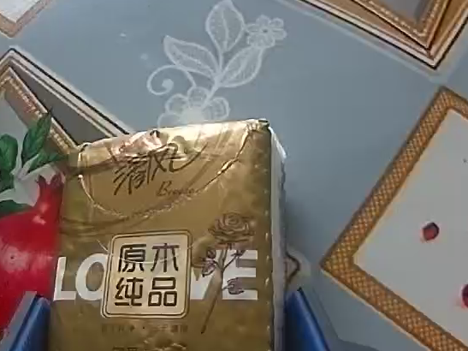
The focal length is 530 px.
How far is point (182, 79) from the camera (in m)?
0.167
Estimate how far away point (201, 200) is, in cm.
11.2
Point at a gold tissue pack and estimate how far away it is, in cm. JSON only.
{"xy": [169, 282], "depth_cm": 10.6}
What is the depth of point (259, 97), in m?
0.157
